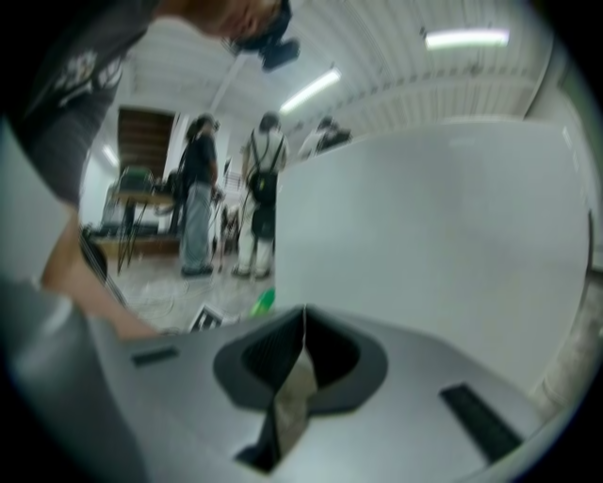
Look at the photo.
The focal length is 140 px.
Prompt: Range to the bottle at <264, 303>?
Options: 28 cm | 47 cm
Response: 28 cm

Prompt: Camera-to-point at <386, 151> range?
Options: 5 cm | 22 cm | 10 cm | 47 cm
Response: 22 cm

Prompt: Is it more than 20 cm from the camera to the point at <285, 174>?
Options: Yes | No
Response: Yes

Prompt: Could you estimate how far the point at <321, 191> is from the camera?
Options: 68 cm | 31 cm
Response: 31 cm

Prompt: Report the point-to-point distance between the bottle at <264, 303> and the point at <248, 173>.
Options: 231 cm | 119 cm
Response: 119 cm

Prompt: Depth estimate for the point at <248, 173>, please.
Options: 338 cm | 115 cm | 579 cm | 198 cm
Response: 115 cm

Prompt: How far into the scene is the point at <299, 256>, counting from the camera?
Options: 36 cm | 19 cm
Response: 36 cm

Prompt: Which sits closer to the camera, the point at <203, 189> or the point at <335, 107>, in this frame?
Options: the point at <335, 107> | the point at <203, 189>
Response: the point at <203, 189>

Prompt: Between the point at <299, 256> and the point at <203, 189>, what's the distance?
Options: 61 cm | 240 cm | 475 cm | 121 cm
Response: 121 cm

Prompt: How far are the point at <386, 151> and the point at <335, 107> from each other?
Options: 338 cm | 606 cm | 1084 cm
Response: 338 cm

